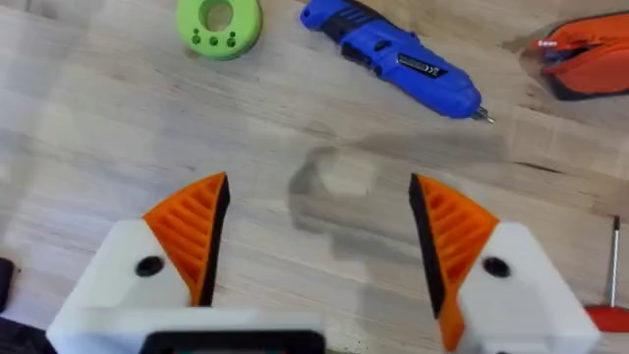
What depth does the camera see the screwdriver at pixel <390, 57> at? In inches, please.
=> 14 inches.
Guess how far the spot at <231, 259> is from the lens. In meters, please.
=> 0.42 meters.
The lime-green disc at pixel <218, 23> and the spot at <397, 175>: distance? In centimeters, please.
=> 26 centimeters.
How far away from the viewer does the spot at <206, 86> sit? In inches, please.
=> 16 inches.
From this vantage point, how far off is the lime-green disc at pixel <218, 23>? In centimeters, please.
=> 40 centimeters.
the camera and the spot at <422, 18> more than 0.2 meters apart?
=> Yes.
